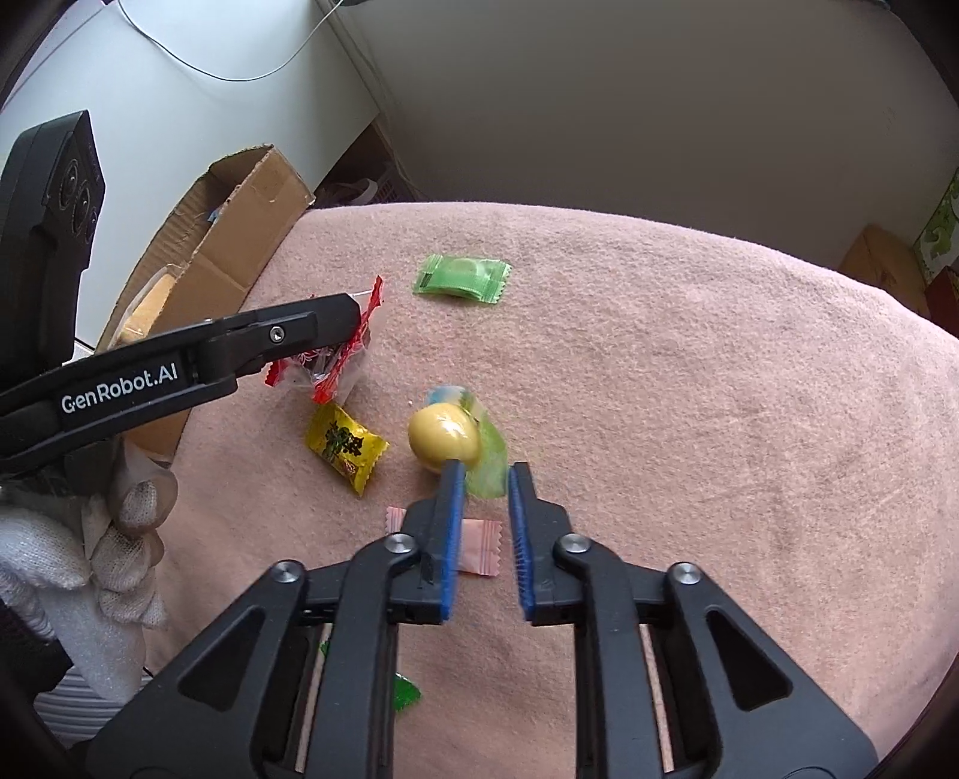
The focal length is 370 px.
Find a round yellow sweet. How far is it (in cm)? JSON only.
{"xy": [441, 431], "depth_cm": 12.8}
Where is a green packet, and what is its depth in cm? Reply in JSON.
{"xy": [464, 277], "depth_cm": 17.6}
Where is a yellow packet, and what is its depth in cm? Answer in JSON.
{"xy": [334, 436], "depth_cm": 16.0}
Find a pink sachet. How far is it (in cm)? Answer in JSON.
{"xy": [480, 534], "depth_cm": 13.3}
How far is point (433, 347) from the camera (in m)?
0.17
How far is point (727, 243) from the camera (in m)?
0.15
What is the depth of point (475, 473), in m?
0.14
